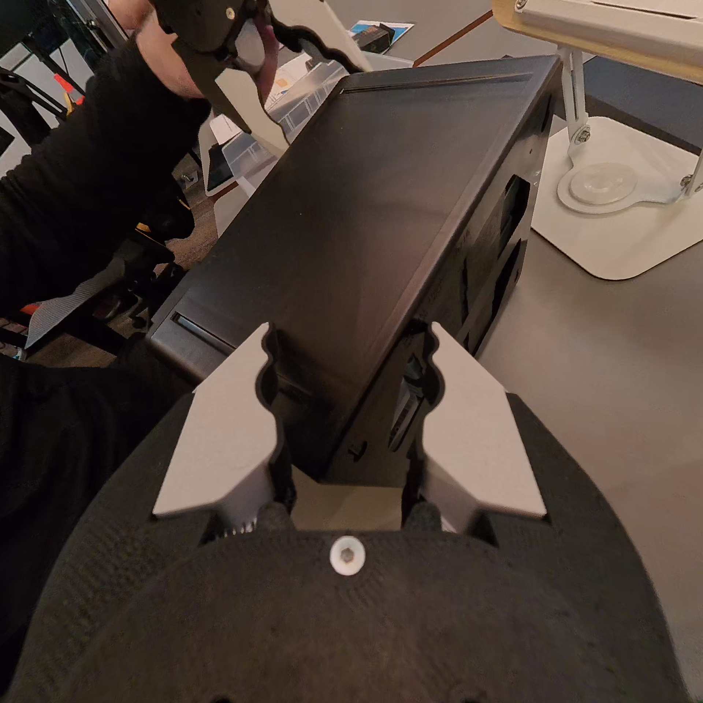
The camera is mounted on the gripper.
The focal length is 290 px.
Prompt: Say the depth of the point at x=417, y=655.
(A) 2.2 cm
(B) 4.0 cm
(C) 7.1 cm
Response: B

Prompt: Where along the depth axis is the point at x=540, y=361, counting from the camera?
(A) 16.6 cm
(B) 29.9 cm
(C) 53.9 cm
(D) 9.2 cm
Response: B

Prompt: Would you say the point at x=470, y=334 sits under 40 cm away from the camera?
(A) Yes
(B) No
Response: A

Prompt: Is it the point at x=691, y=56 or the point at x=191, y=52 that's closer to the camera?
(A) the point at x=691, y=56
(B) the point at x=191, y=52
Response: A

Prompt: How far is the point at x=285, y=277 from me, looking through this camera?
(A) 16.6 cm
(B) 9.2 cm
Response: A

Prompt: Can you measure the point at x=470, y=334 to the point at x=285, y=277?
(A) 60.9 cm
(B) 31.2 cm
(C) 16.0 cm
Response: C

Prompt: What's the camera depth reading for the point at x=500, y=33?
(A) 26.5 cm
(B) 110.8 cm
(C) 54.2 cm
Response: C

